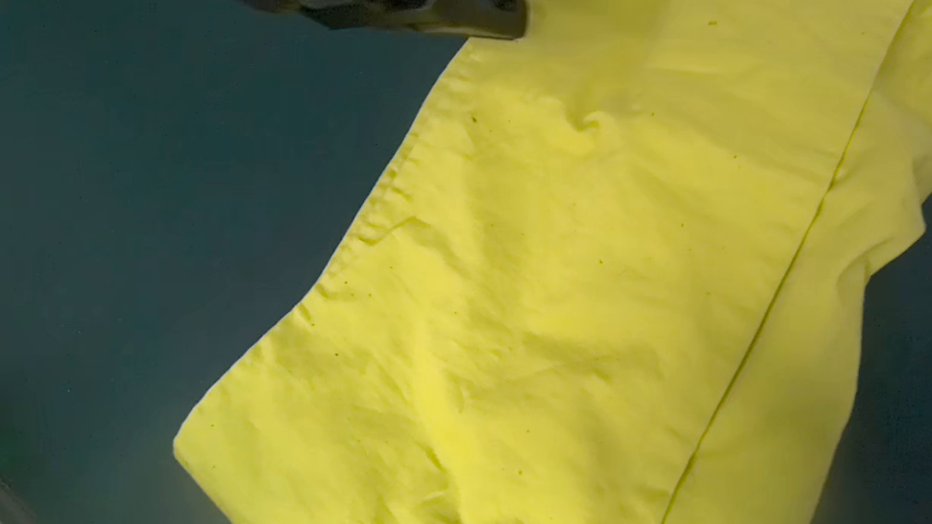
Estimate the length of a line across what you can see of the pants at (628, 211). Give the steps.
True size ~ 23.2 cm
Edges: (440, 77), (857, 374)
Size in the image = sqrt((857 - 440)**2 + (374 - 77)**2) = 512 px
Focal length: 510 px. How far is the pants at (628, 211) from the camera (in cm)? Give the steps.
Depth = focal length * true size / size in the image = 510 * 23.2 / 512 = 23.1 cm
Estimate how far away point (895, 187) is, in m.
0.21
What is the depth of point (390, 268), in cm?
25.1
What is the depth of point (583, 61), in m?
0.25
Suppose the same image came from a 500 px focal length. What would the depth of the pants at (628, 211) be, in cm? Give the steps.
Depth = focal length * true size / size in the image = 500 * 23.2 / 512 = 22.7 cm
